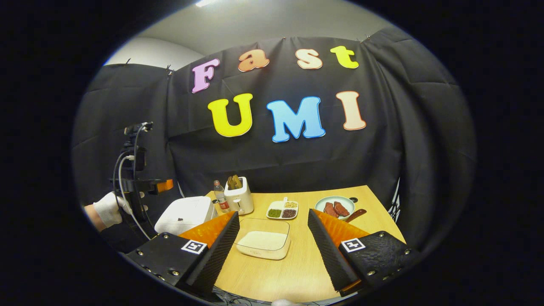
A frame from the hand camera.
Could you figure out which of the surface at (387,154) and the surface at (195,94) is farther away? the surface at (195,94)
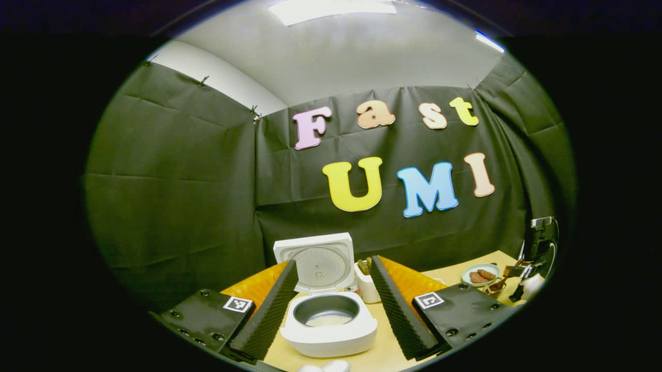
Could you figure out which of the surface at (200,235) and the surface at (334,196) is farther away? the surface at (334,196)
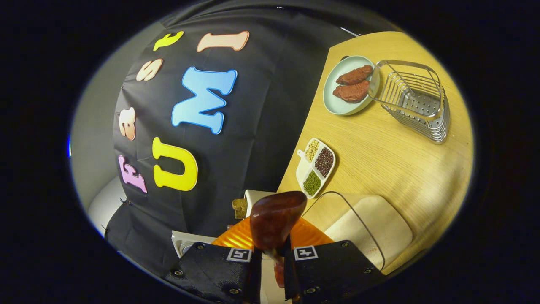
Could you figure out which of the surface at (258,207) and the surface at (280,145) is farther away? the surface at (280,145)
